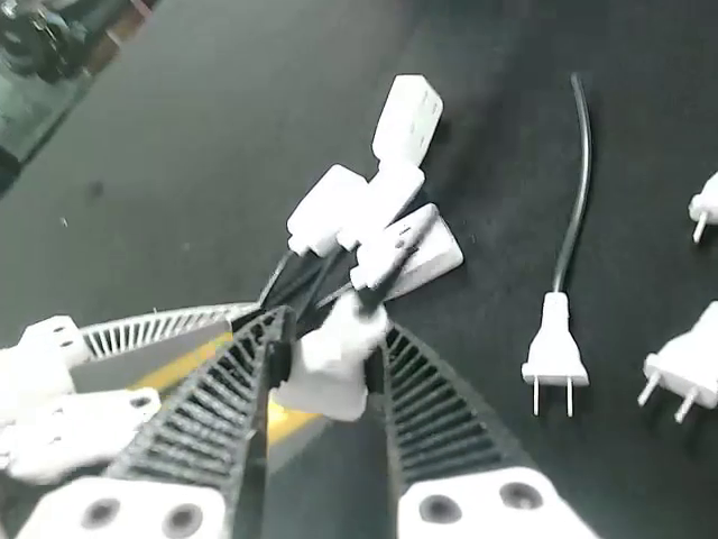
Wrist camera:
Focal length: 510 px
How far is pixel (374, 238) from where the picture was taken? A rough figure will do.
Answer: roughly 27 cm
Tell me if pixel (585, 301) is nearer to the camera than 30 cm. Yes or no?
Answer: yes
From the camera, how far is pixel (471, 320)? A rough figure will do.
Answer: roughly 24 cm
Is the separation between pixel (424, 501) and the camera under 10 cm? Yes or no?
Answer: yes
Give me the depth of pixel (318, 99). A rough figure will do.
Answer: roughly 38 cm
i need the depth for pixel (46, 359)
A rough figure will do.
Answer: roughly 15 cm
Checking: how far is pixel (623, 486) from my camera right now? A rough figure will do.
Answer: roughly 18 cm
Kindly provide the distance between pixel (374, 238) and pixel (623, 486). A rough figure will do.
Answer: roughly 15 cm
